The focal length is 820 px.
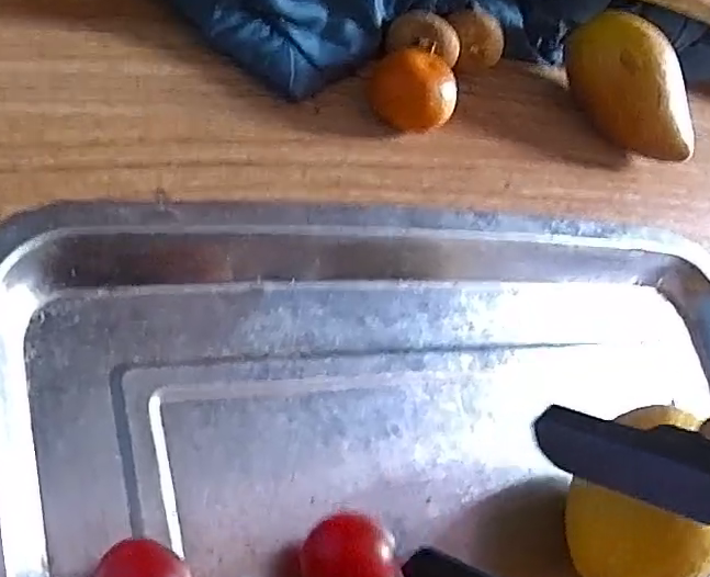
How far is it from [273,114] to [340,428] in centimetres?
11.7

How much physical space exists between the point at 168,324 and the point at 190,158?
0.210 feet

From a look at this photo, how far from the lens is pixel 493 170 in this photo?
31.5 cm

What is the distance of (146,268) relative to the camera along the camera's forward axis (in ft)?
0.71

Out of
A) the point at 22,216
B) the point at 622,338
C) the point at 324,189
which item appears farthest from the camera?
the point at 622,338

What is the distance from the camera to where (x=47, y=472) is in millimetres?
182

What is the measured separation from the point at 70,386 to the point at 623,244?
212 millimetres

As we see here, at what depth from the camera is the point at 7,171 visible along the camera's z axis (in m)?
0.22

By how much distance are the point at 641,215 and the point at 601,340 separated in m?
0.08

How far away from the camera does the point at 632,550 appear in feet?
0.68

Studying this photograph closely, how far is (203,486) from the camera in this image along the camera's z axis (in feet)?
0.65

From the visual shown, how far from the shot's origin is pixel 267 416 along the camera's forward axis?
217mm

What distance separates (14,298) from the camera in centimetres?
19.4

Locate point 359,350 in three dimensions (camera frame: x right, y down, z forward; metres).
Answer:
(0.001, 0.018, 0.241)

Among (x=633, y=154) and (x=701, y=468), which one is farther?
(x=633, y=154)

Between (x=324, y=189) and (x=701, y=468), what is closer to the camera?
(x=701, y=468)

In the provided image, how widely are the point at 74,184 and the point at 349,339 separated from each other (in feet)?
0.31

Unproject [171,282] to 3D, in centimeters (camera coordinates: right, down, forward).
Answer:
(-5.1, -0.2, 22.3)

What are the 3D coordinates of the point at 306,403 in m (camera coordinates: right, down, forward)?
(-0.013, 0.032, 0.224)

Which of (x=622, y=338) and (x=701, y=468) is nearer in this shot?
(x=701, y=468)

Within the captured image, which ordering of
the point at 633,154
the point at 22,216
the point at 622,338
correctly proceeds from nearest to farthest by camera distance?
the point at 22,216, the point at 622,338, the point at 633,154

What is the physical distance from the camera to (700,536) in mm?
202

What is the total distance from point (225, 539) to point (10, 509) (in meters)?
0.06
